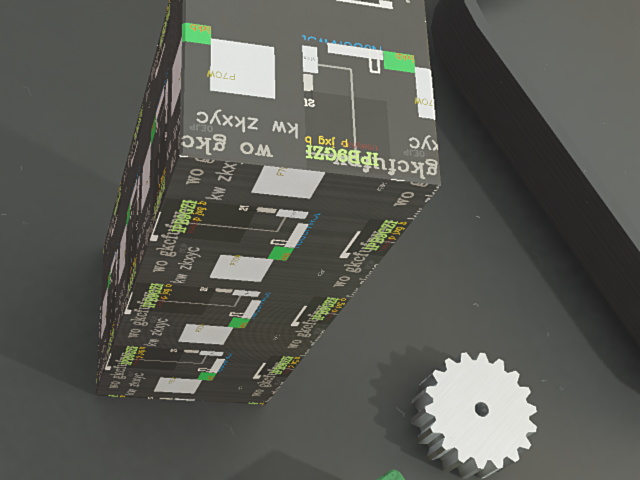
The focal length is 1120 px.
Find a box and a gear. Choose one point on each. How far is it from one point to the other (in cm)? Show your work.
Box: at (261, 189), depth ≈ 30.0 cm
Gear: at (473, 416), depth ≈ 47.9 cm
Difference in the image plane ≈ 12.0 cm
Depth difference = 47.9 − 30.0 = 17.9 cm
Total distance = √(difference in the image plane² + depth difference²) = √(12.0² + 17.9²) = 21.6 cm
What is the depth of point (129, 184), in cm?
39.9
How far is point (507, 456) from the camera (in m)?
0.475
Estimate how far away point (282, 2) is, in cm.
31.2
